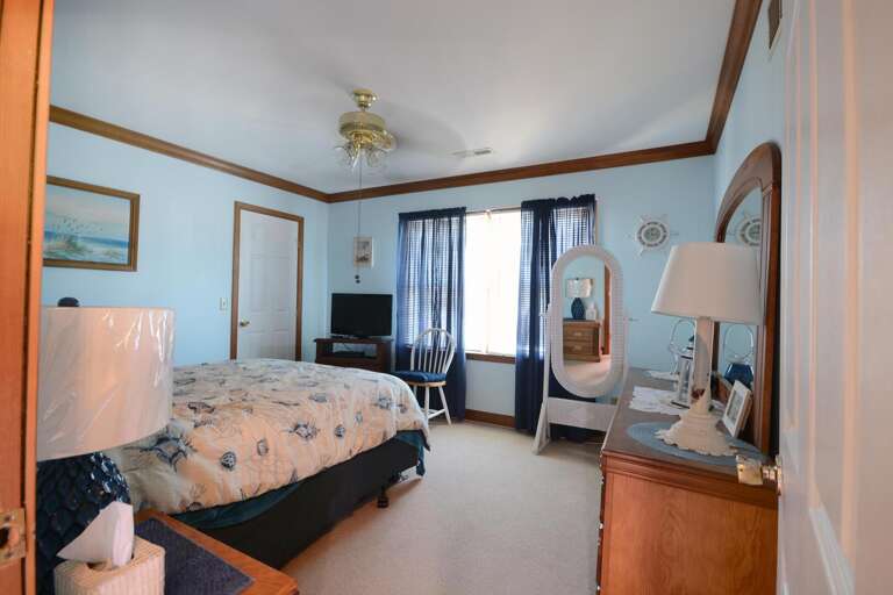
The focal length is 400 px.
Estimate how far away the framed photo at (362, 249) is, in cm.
467.2
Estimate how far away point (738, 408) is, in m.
1.28
